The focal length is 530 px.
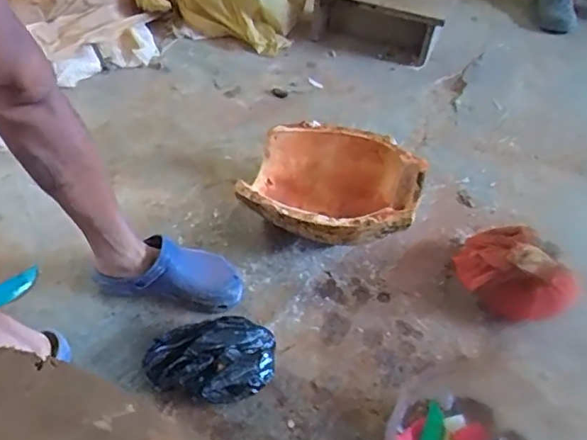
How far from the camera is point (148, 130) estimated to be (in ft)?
4.06

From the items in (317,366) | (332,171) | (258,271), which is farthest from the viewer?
(332,171)

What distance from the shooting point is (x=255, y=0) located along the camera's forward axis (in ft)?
4.80

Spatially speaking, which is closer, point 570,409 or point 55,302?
point 570,409

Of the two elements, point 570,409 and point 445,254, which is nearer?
point 570,409

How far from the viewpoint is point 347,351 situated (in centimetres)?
89.8

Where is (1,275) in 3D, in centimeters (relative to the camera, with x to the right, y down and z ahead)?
(-55.5, 10.6, 98.7)

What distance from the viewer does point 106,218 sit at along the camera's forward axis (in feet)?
2.66

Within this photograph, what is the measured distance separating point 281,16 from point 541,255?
101.3 cm

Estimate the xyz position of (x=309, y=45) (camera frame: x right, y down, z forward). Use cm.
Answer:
(4.7, -51.4, 155.7)

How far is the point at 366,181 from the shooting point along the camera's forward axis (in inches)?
42.86

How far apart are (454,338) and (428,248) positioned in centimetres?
19.6

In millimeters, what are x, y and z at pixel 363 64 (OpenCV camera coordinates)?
(197, -440, 1501)

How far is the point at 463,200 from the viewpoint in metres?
1.15

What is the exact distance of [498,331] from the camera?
2.973 feet

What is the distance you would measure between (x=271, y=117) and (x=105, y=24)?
57.2 centimetres

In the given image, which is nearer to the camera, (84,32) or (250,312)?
(250,312)

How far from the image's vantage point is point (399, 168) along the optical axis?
1.05m

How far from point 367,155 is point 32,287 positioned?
697 millimetres

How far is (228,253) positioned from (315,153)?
28.5 cm

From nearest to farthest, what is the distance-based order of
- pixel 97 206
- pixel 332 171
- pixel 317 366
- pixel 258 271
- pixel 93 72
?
pixel 97 206 < pixel 317 366 < pixel 258 271 < pixel 332 171 < pixel 93 72

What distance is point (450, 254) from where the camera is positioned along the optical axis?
100.1cm

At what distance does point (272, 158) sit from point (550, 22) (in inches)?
45.78
